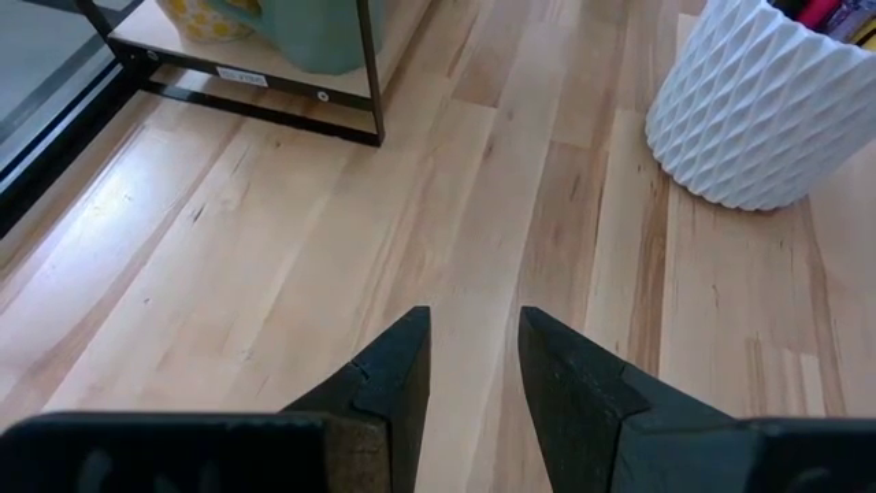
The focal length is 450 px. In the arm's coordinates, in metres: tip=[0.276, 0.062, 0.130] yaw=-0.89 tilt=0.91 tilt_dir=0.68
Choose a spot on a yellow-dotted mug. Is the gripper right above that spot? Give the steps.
Yellow-dotted mug: at (205, 26)
Where the gripper would land: (461, 431)
Gap right in the image ≈ -0.168 m
Gap up in the image ≈ 0.240 m
Image right, in the arm's axes = (cos(yaw), sin(yaw)) = (cos(-0.89), sin(-0.89)) = (0.629, -0.777)
Image up, in the arm's axes = (-sin(yaw), cos(yaw)) = (0.777, 0.629)
Move = gap right × image right + gap up × image up = -0.168 × (0.629, -0.777) + 0.240 × (0.777, 0.629) = (0.081, 0.281) m
New position = tip + move = (0.276, 0.062) + (0.081, 0.281) = (0.357, 0.343) m
Distance to move = √(0.081² + 0.281²) = 0.292 m
Lined up (within 0.02 m)? 0.292 ≥ 0.02, so no
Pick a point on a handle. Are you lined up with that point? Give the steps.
Handle: at (251, 22)
Where the gripper would land: (461, 431)
Gap right in the image ≈ -0.128 m
Gap up in the image ≈ 0.221 m
Image right, in the arm's axes = (cos(yaw), sin(yaw)) = (cos(-0.89), sin(-0.89)) = (0.629, -0.777)
Image up, in the arm's axes = (-sin(yaw), cos(yaw)) = (0.777, 0.629)
Move = gap right × image right + gap up × image up = -0.128 × (0.629, -0.777) + 0.221 × (0.777, 0.629) = (0.091, 0.238) m
New position = tip + move = (0.276, 0.062) + (0.091, 0.238) = (0.367, 0.300) m
Distance to move = √(0.091² + 0.238²) = 0.255 m
Lined up (within 0.02 m)? 0.255 ≥ 0.02, so no
